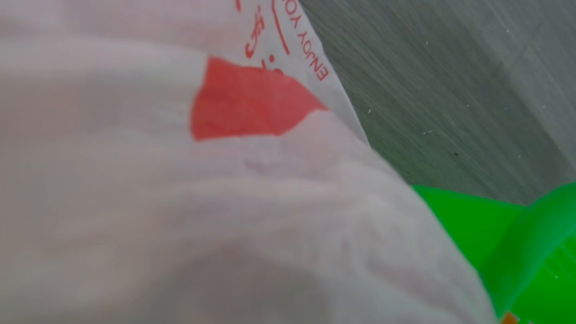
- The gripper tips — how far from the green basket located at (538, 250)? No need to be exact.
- 10 centimetres.
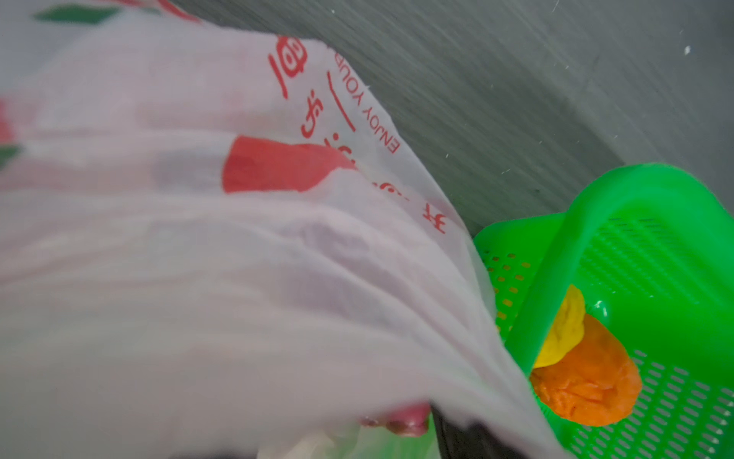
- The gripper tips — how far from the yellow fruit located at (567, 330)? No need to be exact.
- 14 centimetres.
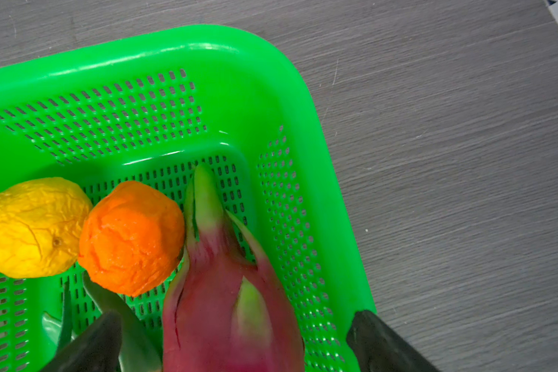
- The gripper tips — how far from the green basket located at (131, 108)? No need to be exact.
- 15 centimetres.
